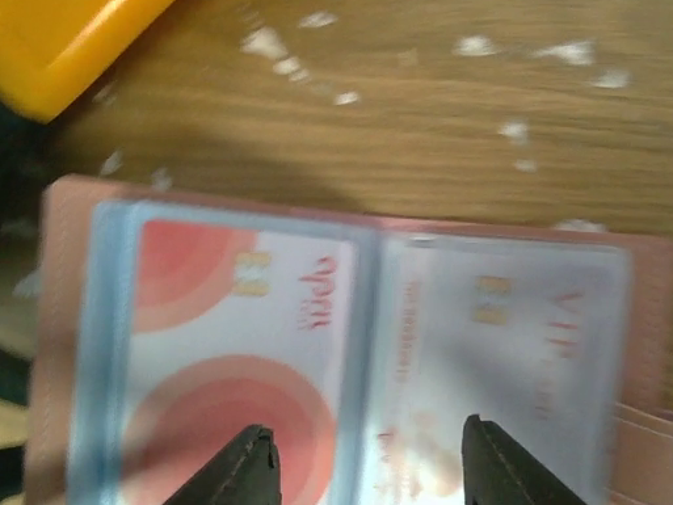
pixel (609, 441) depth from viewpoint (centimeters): 12
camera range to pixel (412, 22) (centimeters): 15
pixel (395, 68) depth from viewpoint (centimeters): 15
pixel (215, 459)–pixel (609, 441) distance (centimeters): 9
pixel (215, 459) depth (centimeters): 8
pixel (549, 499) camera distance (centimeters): 6
